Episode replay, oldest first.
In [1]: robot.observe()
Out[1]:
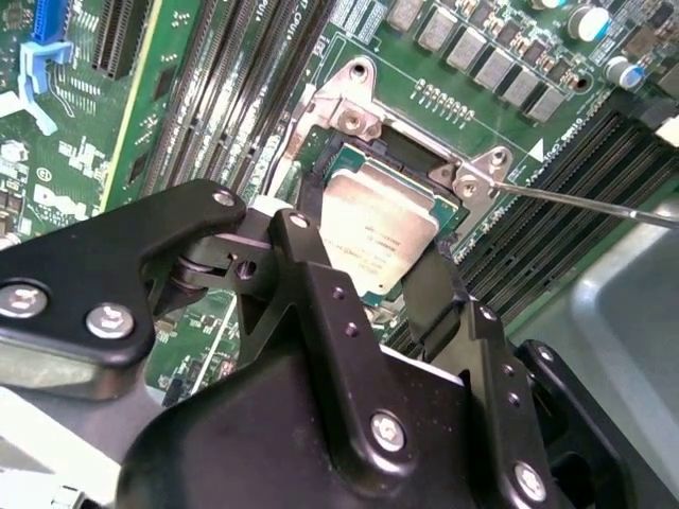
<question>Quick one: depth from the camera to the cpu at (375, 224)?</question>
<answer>Its depth is about 145 mm.</answer>
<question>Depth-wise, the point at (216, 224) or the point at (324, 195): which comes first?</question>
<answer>The point at (216, 224) is closer to the camera.</answer>
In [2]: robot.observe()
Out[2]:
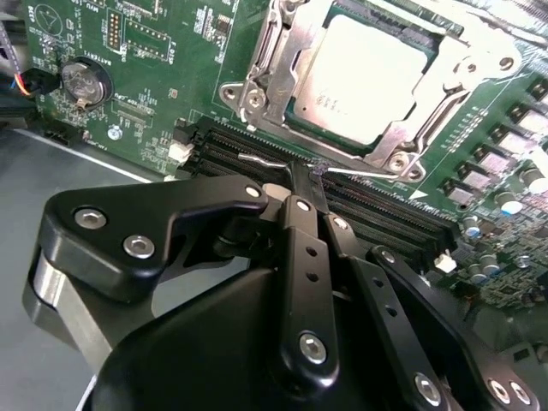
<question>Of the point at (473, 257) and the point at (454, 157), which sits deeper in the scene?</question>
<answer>The point at (473, 257) lies farther out.</answer>
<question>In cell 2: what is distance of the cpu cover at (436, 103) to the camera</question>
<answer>I'd estimate 133 mm.</answer>
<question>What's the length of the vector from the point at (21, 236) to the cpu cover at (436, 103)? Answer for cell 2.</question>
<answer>I get 181 mm.</answer>
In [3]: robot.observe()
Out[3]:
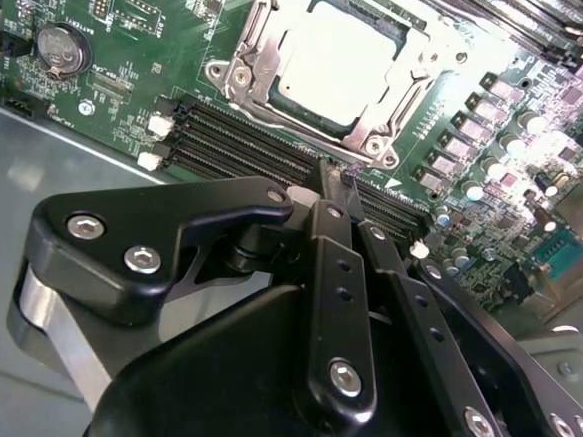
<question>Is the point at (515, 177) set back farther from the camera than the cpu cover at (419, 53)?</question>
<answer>Yep</answer>
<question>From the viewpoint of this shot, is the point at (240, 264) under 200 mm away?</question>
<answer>Yep</answer>
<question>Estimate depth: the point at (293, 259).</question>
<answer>Maybe 111 mm.</answer>
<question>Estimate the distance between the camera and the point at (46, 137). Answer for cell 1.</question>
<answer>Approximately 145 mm.</answer>
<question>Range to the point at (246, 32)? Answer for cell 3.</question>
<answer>166 mm, roughly.</answer>
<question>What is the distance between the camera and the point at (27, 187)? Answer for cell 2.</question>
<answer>It's about 161 mm away.</answer>
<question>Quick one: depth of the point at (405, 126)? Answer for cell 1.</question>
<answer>That's 135 mm.</answer>
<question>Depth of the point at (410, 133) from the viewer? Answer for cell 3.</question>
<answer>Somewhere near 189 mm.</answer>
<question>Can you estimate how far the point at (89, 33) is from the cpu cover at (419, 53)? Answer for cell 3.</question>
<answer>The distance is about 147 mm.</answer>
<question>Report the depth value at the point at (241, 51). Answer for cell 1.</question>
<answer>Its depth is about 126 mm.</answer>
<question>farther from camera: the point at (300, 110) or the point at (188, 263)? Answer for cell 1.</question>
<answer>the point at (300, 110)</answer>
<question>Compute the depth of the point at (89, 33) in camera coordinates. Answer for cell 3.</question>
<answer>It's 178 mm away.</answer>
